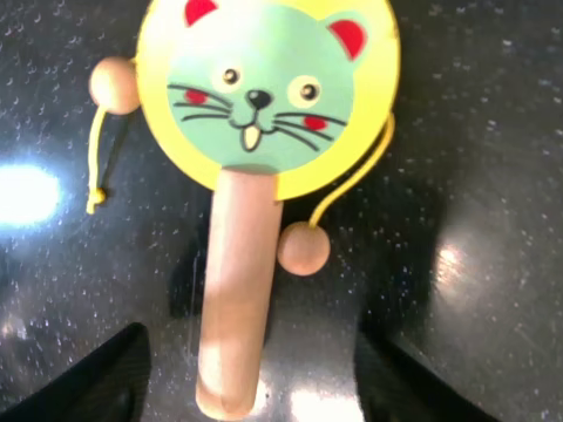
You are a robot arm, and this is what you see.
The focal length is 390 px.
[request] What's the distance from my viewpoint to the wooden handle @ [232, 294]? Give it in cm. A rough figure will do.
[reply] 8 centimeters.
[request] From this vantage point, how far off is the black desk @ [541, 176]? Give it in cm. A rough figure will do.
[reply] 8 centimeters.
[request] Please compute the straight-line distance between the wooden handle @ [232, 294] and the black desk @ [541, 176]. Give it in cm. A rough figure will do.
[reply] 7 centimeters.
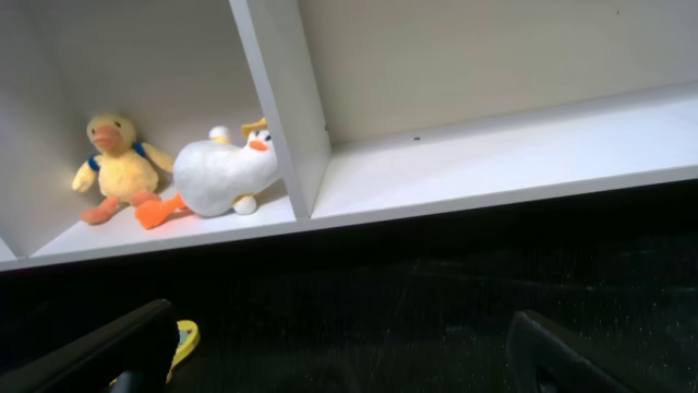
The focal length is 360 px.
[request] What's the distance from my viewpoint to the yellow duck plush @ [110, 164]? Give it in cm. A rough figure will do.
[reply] 42 centimeters.
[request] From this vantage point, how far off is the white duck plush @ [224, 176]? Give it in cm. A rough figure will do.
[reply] 33 centimeters.
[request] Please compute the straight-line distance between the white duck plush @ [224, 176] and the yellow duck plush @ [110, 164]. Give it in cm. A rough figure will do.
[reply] 19 centimeters.
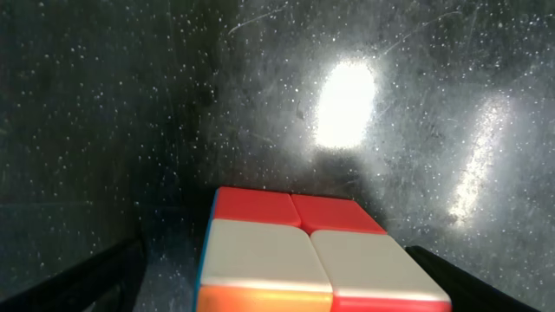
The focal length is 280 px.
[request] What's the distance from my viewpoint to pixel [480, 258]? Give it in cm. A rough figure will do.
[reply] 12 centimeters.
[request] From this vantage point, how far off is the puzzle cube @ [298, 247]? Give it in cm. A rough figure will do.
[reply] 7 centimeters.
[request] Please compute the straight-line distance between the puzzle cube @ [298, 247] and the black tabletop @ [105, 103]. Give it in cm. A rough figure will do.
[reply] 8 centimeters.
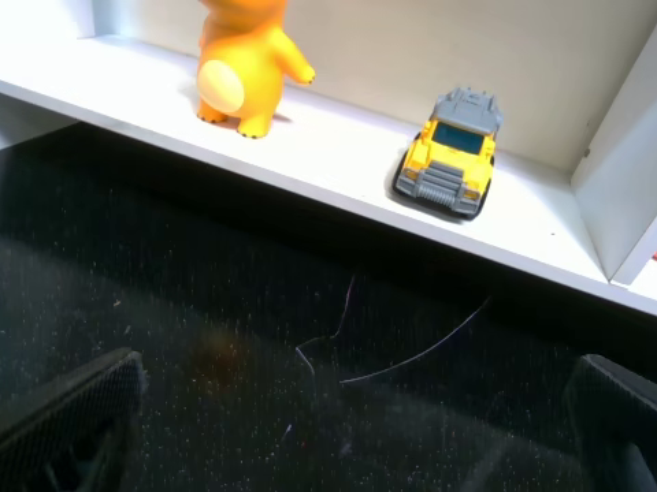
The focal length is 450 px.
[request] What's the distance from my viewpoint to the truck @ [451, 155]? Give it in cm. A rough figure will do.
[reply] 29 centimeters.
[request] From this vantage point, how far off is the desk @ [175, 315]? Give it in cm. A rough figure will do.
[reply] 31 centimeters.
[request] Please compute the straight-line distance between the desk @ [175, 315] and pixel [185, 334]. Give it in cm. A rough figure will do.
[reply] 2 centimeters.
